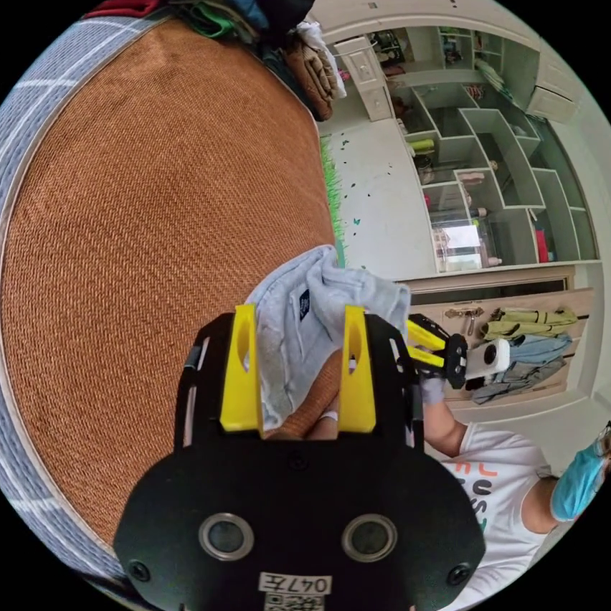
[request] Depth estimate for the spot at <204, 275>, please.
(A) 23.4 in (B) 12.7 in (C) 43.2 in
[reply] B
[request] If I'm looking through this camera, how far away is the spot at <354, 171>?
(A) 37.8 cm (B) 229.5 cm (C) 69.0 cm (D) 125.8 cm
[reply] B
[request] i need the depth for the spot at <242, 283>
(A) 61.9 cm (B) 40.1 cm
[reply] B
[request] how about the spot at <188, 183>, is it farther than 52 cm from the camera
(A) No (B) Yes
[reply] A
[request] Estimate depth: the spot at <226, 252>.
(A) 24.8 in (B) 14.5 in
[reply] B
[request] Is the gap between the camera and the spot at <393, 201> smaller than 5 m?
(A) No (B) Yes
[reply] B
